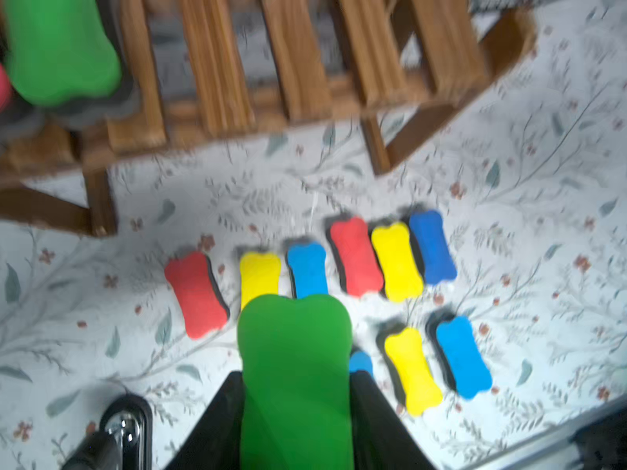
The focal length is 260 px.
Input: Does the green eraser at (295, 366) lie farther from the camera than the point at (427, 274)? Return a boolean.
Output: false
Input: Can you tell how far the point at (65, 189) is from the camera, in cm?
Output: 23.8 centimeters or so.
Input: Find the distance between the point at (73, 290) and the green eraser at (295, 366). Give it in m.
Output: The distance is about 0.259 meters.
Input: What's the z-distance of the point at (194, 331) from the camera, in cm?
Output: Depth: 22.4 centimeters.
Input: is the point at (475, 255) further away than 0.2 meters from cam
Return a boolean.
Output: true
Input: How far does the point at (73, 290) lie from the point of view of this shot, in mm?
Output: Close to 228 millimeters.
